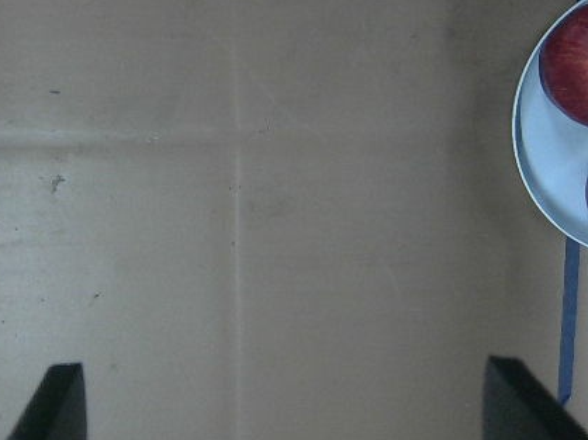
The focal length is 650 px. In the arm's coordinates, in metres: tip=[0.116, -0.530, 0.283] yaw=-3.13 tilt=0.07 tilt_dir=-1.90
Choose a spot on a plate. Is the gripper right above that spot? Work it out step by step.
Plate: at (556, 148)
Where the gripper would land: (244, 211)
Error right in the picture ~ 0.206 m
Error up in the picture ~ 0.039 m
Picture right, in the arm's axes = (cos(yaw), sin(yaw)) = (cos(-3.13), sin(-3.13)) = (-1.000, -0.012)
Picture up, in the arm's axes = (-sin(yaw), cos(yaw)) = (0.012, -1.000)
Move = error right * picture right + error up * picture up = 0.206 * (-1.000, -0.012) + 0.039 * (0.012, -1.000) = (-0.206, -0.041) m
New position = tip + move = (0.116, -0.530) + (-0.206, -0.041) = (-0.090, -0.571) m
Length of the move = sqrt((-0.206)**2 + (-0.041)**2) = 0.210 m
Lined up (within 0.02 m)? 0.210 >= 0.02, so no
